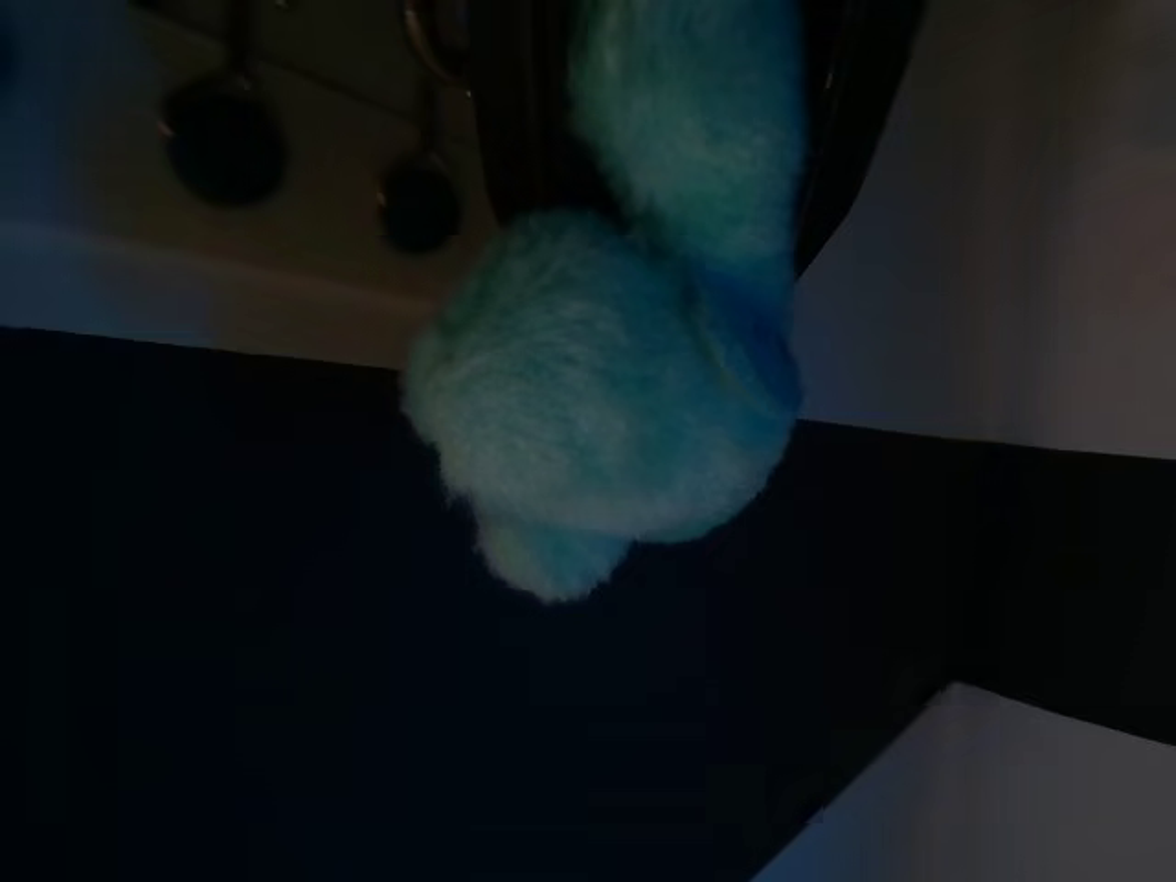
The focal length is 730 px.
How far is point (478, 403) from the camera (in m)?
0.071
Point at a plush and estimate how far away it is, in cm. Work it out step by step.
Position in the image: (601, 394)
Opposite edges: (456, 295), (789, 303)
Span in pixels = sqrt((789 - 456)**2 + (303 - 295)**2) = 333 px
Physical span ~ 3.5 cm
Distance from the camera = focal length * physical span / span in pixels = 730 * 3.5 / 333 = 7.7 cm
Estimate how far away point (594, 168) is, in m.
0.073
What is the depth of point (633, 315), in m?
0.071
